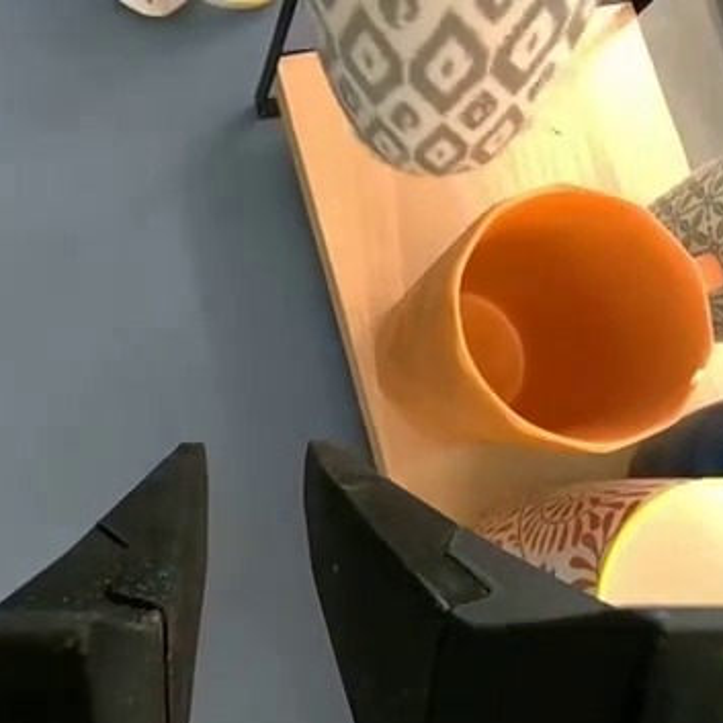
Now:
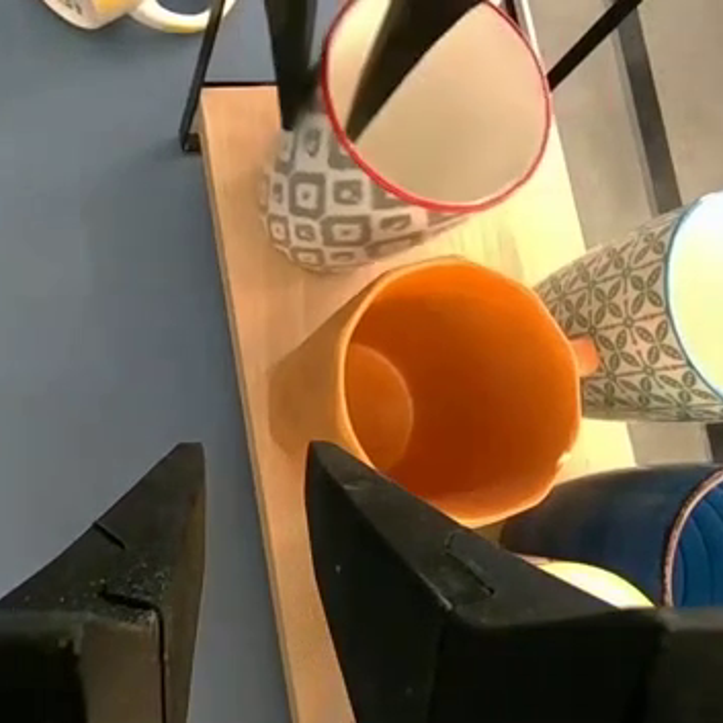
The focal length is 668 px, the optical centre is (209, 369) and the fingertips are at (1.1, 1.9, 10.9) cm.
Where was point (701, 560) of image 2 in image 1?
out of view
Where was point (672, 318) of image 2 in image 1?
out of view
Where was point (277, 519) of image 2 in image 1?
[400, 465]
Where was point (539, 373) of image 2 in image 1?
[662, 296]
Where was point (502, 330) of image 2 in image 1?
[618, 256]
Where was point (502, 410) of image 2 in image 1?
[624, 337]
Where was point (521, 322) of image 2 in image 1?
[638, 245]
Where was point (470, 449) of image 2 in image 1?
[591, 380]
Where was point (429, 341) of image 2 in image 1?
[540, 275]
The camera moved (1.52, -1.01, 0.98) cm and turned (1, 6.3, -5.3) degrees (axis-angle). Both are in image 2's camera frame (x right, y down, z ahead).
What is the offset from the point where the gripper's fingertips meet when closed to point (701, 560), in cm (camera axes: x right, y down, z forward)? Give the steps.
In image 1: out of view, so can't triangulate
Depth by eye ≈ 25.6 cm
Right of the camera ≈ 19.1 cm
Down from the camera ≈ 7.4 cm
Offset = (right, down, depth) - fingertips = (19.1, 7.4, 25.6) - (1.1, 1.9, 10.9) = (18.0, 5.5, 14.7) cm
Is that point where the fingertips would close? no
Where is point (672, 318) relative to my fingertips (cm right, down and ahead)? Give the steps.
In image 1: out of view, so can't triangulate
Depth by eye ≈ 22.4 cm
Right of the camera ≈ 15.7 cm
Down from the camera ≈ -1.7 cm
Offset = (right, down, depth) - fingertips = (15.7, -1.7, 22.4) - (1.1, 1.9, 10.9) = (14.6, -3.6, 11.5) cm
Is that point where the fingertips would close? no
